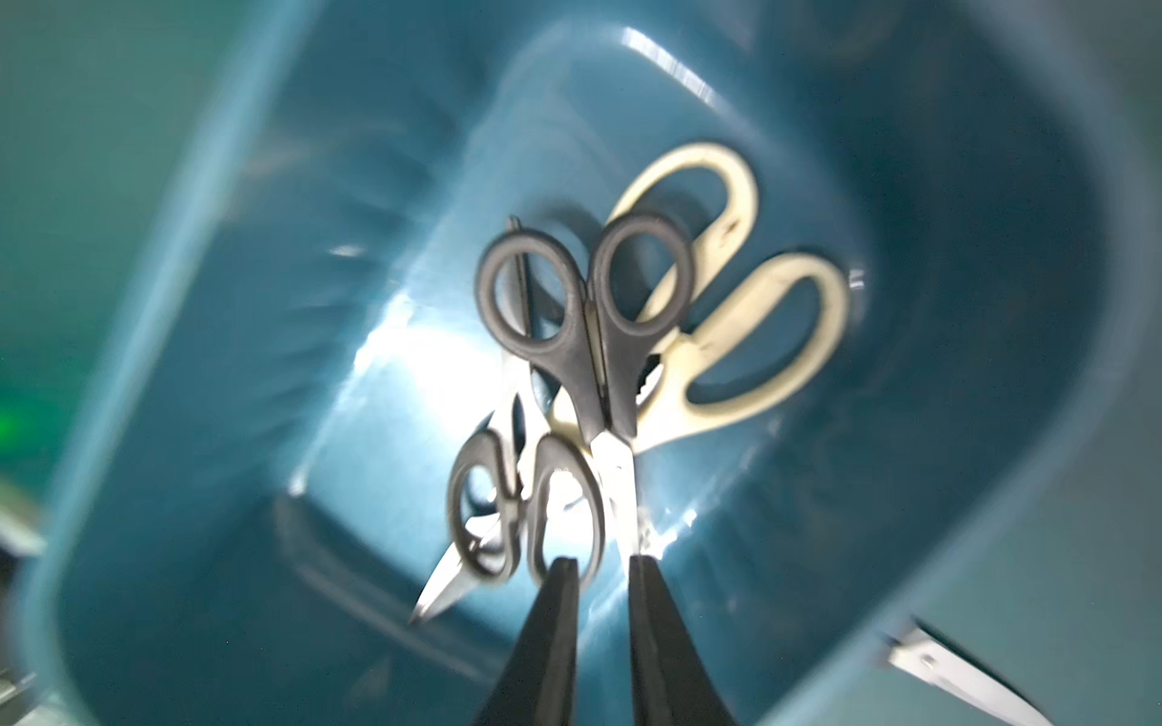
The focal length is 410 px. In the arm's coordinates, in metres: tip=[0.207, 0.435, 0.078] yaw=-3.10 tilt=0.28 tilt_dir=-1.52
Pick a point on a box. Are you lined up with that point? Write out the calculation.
Box: pixel (188, 315)
Spot straight below the gripper: (585, 495)
Gap right in the picture ≈ -0.087 m
Gap up in the picture ≈ 0.060 m
Picture right, in the arm's axes = (cos(yaw), sin(yaw)) = (cos(-3.10), sin(-3.10)) = (-0.999, -0.042)
Picture up, in the arm's axes = (-sin(yaw), cos(yaw)) = (0.042, -0.999)
Move = gap right × picture right + gap up × picture up = -0.087 × (-0.999, -0.042) + 0.060 × (0.042, -0.999) = (0.089, -0.056) m
Goal = tip + move = (0.207, 0.435) + (0.089, -0.056) = (0.296, 0.379) m
Distance to move = √(0.089² + (-0.056)²) = 0.105 m
Lined up (within 0.02 m)? 0.105 ≥ 0.02, so no
